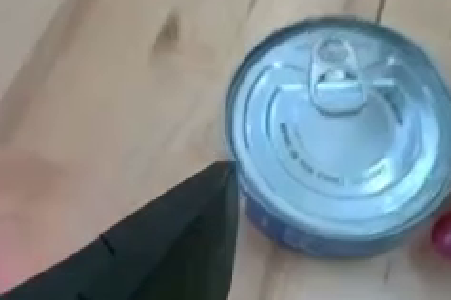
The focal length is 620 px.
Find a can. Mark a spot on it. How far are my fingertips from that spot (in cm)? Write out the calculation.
Where the fingertips would meet: pixel (370, 183), depth ≈ 11.0 cm
Can: pixel (343, 130), depth ≈ 21.0 cm
Ahead = object depth - fingertip depth = 21.0 - 11.0 = 10.0 cm
Right of the fingertips ≈ 0.0 cm
Down from the fingertips ≈ -0.1 cm
Straight-line distance = sqrt(ahead^2 + right^2 + down^2) = sqrt(10.0^2 + 0.0^2 + (-0.1)^2) = 10.0 cm
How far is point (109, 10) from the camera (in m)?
0.262
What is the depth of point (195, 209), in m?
0.083
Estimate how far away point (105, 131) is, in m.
0.236
